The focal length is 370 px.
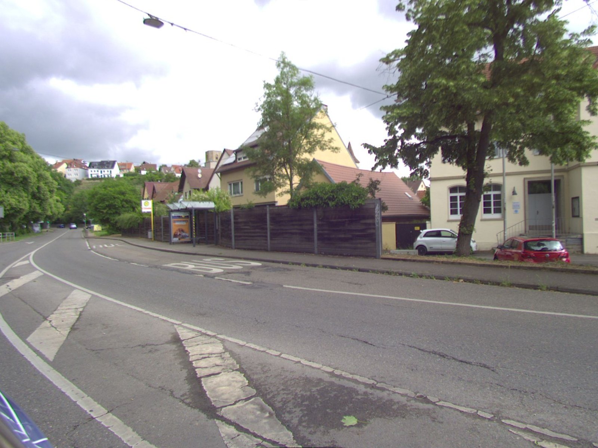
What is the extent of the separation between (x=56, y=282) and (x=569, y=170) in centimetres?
2532

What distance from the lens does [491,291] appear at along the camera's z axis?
25.0 ft

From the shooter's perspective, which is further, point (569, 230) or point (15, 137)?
point (15, 137)

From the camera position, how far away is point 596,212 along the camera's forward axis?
1898 cm

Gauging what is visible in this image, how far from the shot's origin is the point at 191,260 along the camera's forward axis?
16.3 meters

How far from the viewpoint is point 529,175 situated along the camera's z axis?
22231mm

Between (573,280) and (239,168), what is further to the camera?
(239,168)

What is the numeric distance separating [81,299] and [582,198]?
2274cm

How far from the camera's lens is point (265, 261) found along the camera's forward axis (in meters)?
14.2

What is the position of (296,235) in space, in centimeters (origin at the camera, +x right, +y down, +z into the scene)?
(-11, 47, 1596)

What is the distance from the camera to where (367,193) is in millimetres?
13533

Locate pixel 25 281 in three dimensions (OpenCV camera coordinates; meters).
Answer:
(-7.94, 1.62, 10.97)

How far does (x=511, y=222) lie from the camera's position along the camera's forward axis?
2267 centimetres

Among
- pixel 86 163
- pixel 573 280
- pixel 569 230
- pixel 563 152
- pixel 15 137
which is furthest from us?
pixel 15 137

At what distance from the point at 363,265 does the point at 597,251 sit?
15.1 metres

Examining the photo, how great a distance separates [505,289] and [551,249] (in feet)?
21.4

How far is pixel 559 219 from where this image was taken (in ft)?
73.0

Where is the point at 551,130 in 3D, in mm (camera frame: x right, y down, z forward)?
(8725, -3155, 12744)

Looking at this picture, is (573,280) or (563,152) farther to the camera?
(563,152)

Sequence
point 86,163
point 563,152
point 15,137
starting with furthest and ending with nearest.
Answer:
1. point 15,137
2. point 86,163
3. point 563,152

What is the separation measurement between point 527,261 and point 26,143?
71.0m

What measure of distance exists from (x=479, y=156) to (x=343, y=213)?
5.09 metres

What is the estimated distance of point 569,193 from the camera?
2145 cm
